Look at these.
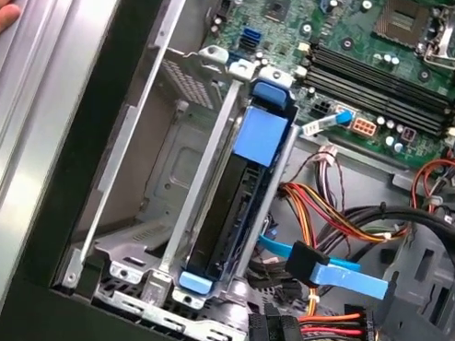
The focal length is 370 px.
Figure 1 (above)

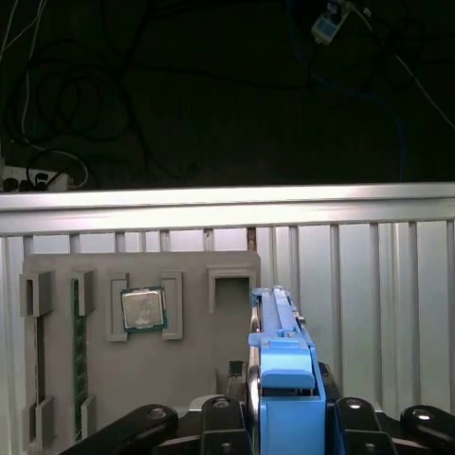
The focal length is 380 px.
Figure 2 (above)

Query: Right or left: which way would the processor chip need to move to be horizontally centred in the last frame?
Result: right
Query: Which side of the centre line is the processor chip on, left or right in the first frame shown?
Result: right
